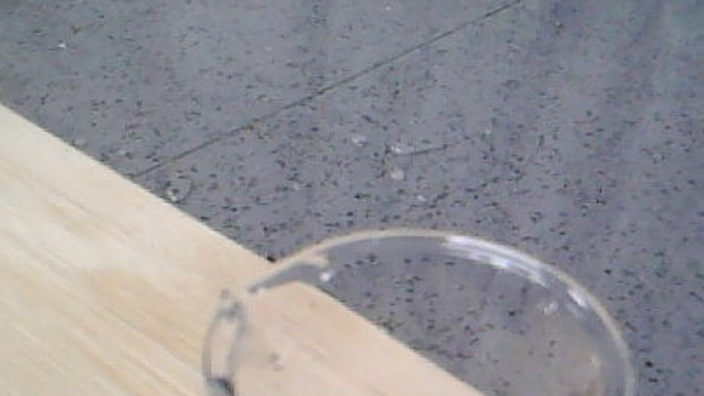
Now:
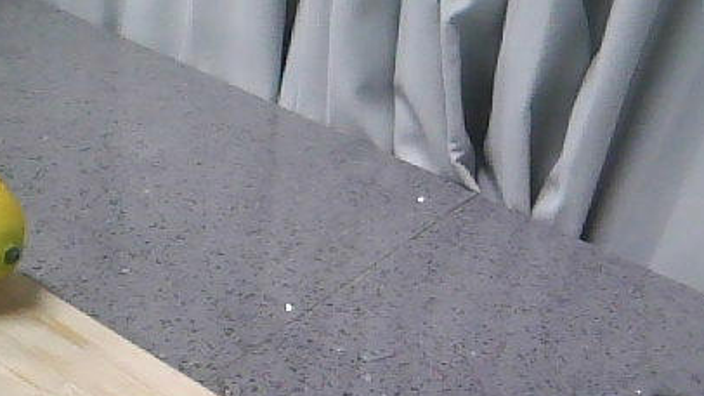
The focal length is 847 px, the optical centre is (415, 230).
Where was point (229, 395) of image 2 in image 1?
[172, 192]
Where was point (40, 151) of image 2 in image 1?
out of view
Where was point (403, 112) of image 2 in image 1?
out of view
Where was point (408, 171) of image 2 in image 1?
out of view
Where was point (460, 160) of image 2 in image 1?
out of view
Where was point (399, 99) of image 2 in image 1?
out of view
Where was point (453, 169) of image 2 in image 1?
out of view
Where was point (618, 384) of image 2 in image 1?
out of view
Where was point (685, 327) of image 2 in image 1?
out of view
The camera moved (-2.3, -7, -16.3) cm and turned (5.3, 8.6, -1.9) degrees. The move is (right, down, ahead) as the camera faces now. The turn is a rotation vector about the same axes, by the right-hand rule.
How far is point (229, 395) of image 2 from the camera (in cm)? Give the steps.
Match in image 1: (172, 192)
Lens distortion: small
With the camera's turn undone = (172, 192) rotated by (-5.3, -8.6, 1.9) degrees = (27, 260)
Disparity in x = 27 − 229 = -202 px
Pixels from centre = 27 − 415 = -388 px
Depth = (focal length × move right − pixels from centre × move ahead) ÷ disparity = (847 × (-2.3) − (-388) × (-16.3)) ÷ (-202) = (-1948.1 − 6324.4) ÷ (-202) = -8272.5 ÷ (-202) = 41.0 cm
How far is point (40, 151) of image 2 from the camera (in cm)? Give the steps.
Match in image 1: out of view, so can't triangulate
Depth by eye ≈ 57.6 cm
